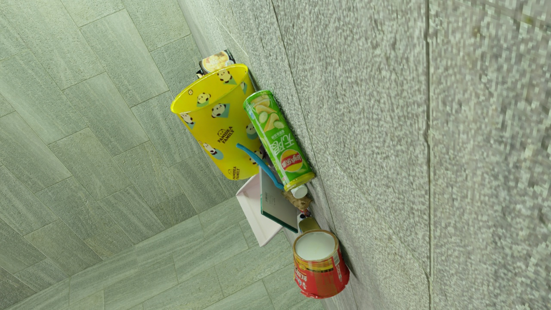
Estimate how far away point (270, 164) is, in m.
0.958
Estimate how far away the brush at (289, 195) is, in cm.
100.8
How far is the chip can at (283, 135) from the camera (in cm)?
84.4
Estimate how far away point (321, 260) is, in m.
0.888
